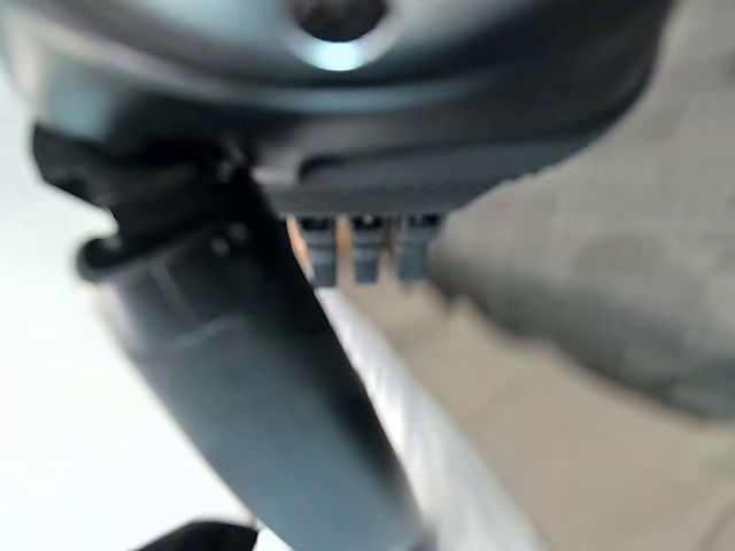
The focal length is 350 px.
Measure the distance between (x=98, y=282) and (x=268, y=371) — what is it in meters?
0.042

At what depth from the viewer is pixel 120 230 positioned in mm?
75

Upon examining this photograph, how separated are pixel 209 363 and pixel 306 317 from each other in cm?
2.4

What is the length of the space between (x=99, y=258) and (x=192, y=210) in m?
0.024

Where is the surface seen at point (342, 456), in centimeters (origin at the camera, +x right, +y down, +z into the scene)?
(-0.7, 5.0, 10.3)

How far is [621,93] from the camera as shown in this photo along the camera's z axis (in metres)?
0.062

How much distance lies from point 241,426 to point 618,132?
2.759 feet

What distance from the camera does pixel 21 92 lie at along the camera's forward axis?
52 millimetres

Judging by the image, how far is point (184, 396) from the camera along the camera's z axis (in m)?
0.084

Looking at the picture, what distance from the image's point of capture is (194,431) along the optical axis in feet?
0.297

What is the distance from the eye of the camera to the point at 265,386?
86mm

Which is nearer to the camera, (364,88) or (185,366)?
(364,88)

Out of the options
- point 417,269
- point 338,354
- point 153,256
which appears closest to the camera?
point 153,256

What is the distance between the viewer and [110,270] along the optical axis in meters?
0.073

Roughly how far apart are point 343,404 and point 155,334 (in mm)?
52

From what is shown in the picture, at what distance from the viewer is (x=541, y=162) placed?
0.245ft

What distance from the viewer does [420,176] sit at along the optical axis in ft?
0.230

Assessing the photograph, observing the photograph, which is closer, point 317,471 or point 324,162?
point 324,162

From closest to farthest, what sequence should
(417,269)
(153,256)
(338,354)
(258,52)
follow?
1. (258,52)
2. (153,256)
3. (338,354)
4. (417,269)

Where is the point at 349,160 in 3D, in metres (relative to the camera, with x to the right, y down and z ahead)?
(-0.003, -0.022, 0.060)

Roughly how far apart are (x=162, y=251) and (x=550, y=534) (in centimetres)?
45.2

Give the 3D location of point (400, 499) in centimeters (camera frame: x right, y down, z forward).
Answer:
(1.3, 7.8, 12.7)

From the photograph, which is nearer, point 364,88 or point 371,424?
point 364,88
